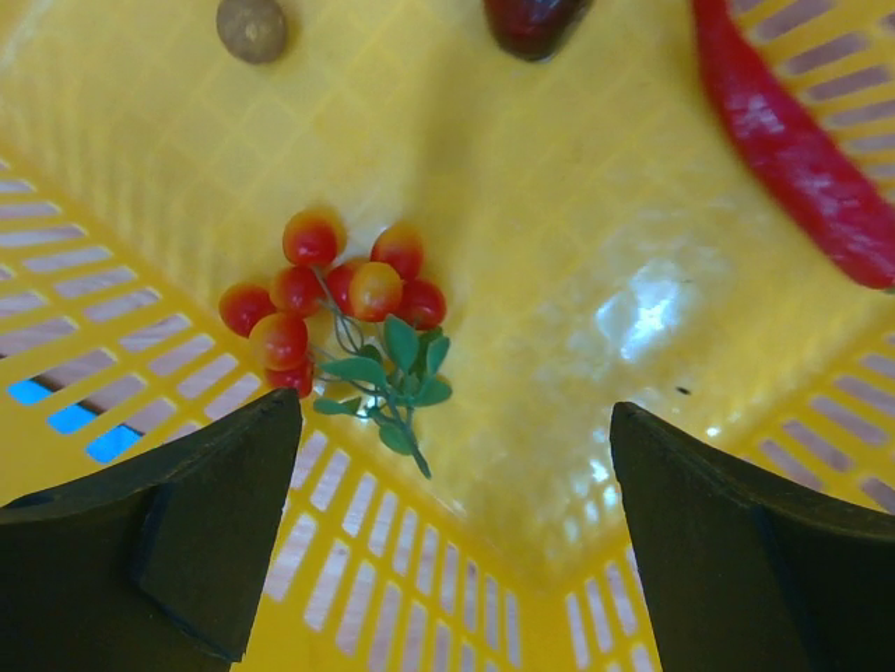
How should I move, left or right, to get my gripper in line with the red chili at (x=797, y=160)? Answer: The answer is right.
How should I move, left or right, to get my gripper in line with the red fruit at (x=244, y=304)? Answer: The answer is left.
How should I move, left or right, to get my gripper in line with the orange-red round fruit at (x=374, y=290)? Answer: The answer is left.
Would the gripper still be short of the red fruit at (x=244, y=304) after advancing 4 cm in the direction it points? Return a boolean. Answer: True
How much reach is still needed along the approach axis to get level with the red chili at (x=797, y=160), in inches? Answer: I'd say 4.6 in.
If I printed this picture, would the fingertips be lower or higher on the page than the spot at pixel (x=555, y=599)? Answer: In the picture, the fingertips appear higher than the spot at pixel (x=555, y=599).
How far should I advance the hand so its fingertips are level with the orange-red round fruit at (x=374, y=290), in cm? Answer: 7.6 cm ahead.
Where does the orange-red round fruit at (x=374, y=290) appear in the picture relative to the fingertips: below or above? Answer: The orange-red round fruit at (x=374, y=290) appears above the fingertips in the picture.
